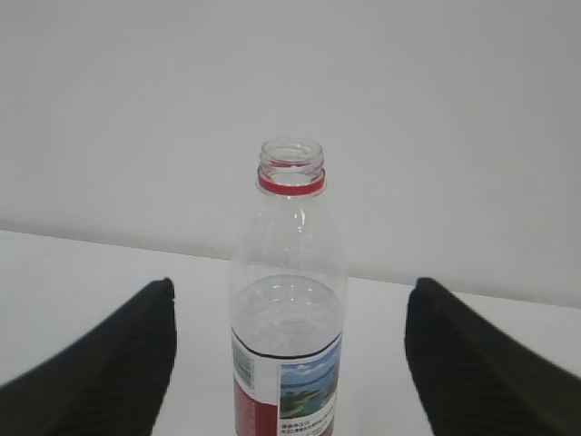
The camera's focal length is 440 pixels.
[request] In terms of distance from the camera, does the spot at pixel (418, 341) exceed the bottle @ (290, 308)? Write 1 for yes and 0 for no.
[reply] 0
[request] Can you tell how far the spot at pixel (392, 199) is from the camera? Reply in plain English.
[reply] Depth: 44.2 centimeters.
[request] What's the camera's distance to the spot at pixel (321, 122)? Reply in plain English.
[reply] Depth: 41.6 centimeters.
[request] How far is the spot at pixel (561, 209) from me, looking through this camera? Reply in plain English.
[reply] The spot at pixel (561, 209) sits about 41.7 centimeters away.
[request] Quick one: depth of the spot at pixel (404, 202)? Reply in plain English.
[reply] 44.2 centimeters or so.
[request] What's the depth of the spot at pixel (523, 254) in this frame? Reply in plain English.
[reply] I'd estimate 44.8 centimeters.
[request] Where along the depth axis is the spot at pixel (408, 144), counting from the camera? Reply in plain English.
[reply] 41.2 centimeters from the camera.
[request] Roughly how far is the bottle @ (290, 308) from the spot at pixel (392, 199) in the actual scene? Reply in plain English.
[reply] Close to 25.1 centimeters.
